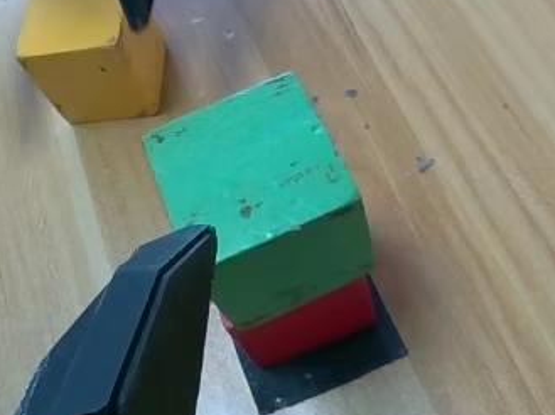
Camera-to-point (282, 46) range? Roughly is fine. Spell it out. Answer: twenty-eight centimetres
Which one is closer up, point (107, 24) or point (476, 296)? Answer: point (476, 296)
Length of the straight line joining point (54, 393) and point (469, 383)? Roughly is fine. Spell it out. Answer: fourteen centimetres
What is the distance between the camera and point (469, 383)? Roughly is fine. Spell it out. Answer: twenty centimetres
How far away from the viewer does point (215, 70) sit? Roughly is fine. Spell it out. Answer: twenty-eight centimetres
Give me the range from the camera to point (54, 393). Roughly is fine. Spell it out. Answer: nine centimetres
From this vantage point, how far off is point (525, 88)? Roughly is fine. Spell it out. Answer: twenty-five centimetres
